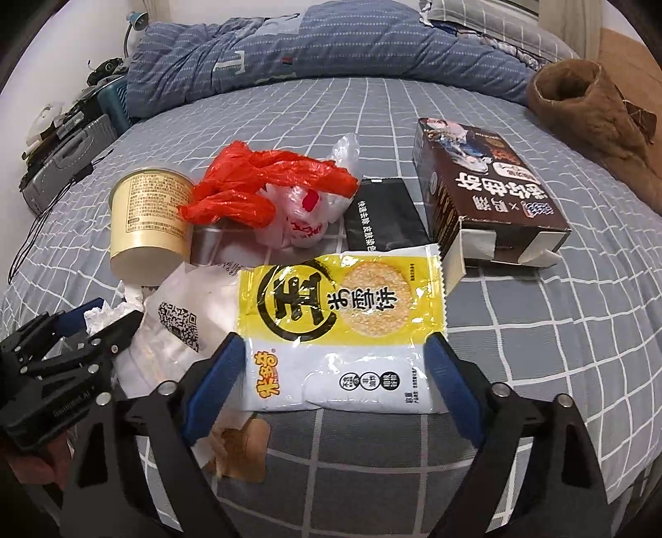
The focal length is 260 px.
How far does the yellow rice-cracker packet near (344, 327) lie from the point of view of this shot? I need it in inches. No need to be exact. I'd say 4 inches.
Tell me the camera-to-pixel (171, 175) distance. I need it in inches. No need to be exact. Roughly 6 inches from the viewpoint.
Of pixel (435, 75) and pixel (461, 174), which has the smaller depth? Pixel (461, 174) is closer.
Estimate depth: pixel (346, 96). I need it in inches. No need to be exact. Pixel (346, 96) sits about 18 inches away.
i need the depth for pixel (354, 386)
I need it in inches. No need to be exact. Pixel (354, 386) sits about 4 inches away.
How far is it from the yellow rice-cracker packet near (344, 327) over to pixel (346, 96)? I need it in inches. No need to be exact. Around 21 inches, point to point.
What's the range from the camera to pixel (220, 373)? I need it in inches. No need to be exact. Close to 3 inches.
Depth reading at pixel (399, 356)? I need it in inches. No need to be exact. That's 4 inches.
